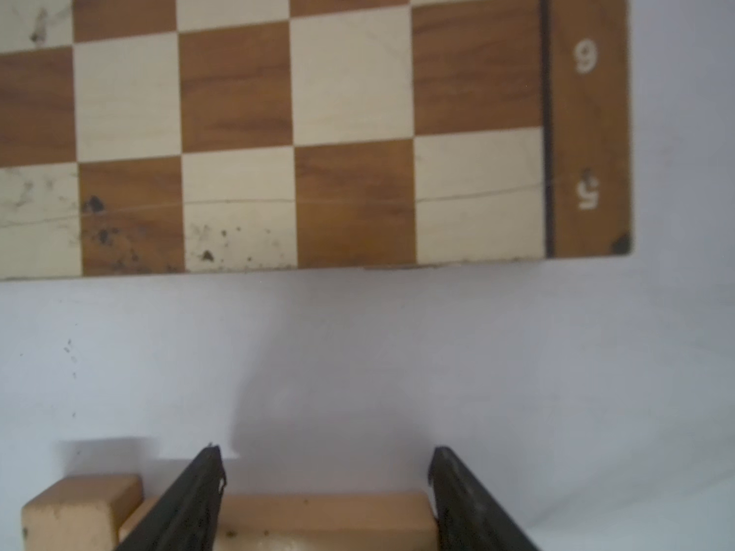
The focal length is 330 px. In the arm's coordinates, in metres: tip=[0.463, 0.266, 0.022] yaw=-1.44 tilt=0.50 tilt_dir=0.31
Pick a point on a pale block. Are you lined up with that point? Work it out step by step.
Pale block: at (322, 530)
Spot straight below the gripper: (327, 456)
Gap right in the image: about 0.000 m
Gap up in the image: about -0.013 m
Image right, in the arm's axes = (cos(yaw), sin(yaw)) = (cos(-1.44), sin(-1.44)) = (0.130, -0.991)
Image up, in the arm's axes = (-sin(yaw), cos(yaw)) = (0.991, 0.130)
Move = gap right * image right + gap up * image up = 0.000 * (0.130, -0.991) + (-0.013) * (0.991, 0.130) = (-0.013, -0.002) m
New position = tip + move = (0.463, 0.266) + (-0.013, -0.002) = (0.450, 0.264) m
Distance to move = sqrt((-0.013)^2 + (-0.002)^2) = 0.013 m
Lined up (within 0.02 m)? 0.013 < 0.02, so yes
